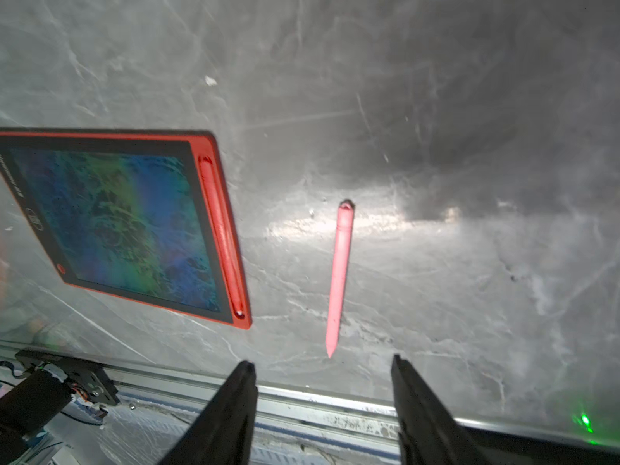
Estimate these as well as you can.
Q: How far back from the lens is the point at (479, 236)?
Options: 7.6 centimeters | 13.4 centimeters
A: 13.4 centimeters
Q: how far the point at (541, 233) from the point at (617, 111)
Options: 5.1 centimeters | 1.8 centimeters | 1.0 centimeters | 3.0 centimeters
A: 5.1 centimeters
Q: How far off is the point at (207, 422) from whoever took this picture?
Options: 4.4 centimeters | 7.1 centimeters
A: 7.1 centimeters
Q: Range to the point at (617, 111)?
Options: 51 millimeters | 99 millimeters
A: 99 millimeters
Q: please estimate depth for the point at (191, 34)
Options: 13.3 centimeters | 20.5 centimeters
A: 13.3 centimeters
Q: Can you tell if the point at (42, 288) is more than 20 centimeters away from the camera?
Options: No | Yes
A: Yes
